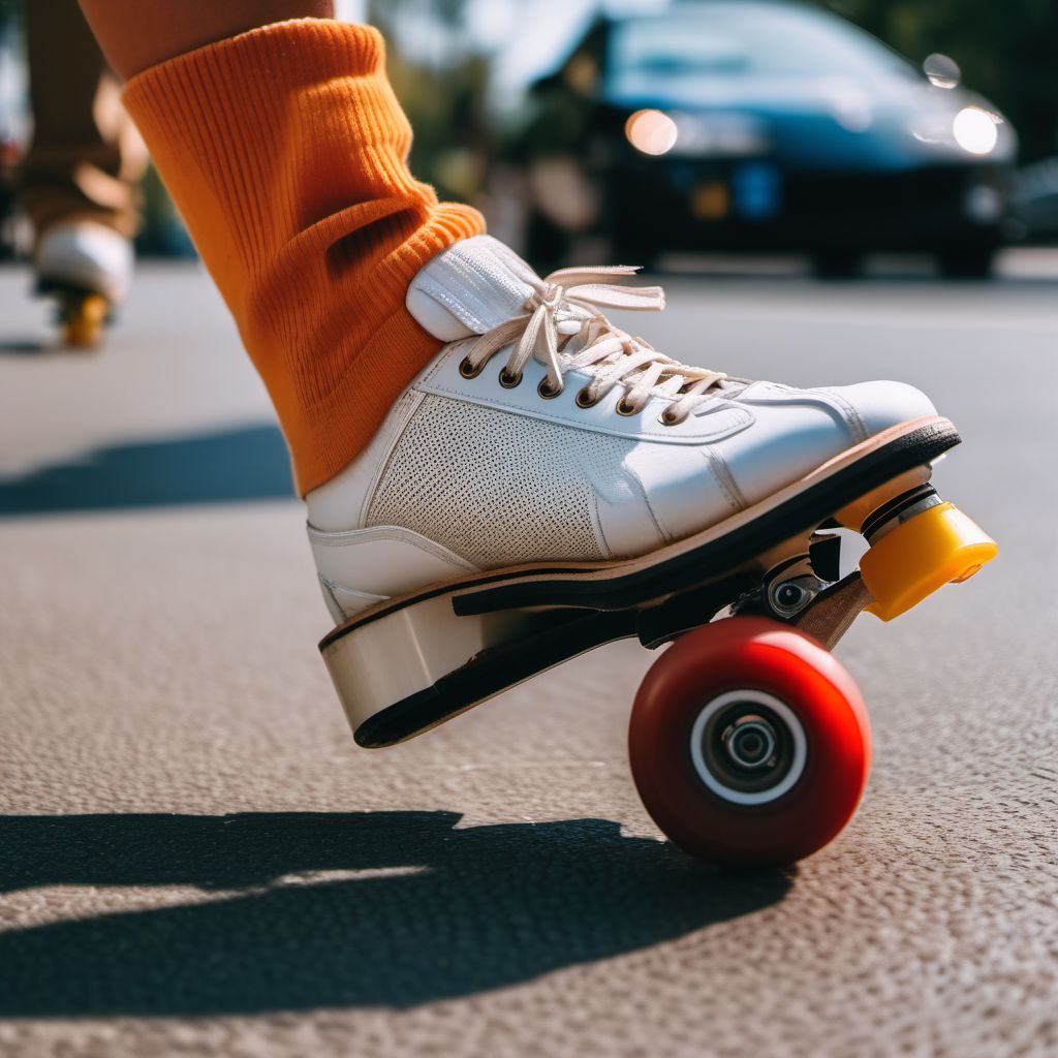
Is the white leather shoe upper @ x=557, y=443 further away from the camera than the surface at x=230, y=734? no
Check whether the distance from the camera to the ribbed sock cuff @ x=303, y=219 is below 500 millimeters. no
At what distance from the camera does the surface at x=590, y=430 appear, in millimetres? ~1036 millimeters
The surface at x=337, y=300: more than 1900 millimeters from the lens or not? no
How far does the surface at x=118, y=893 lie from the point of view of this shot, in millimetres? ~964 millimeters
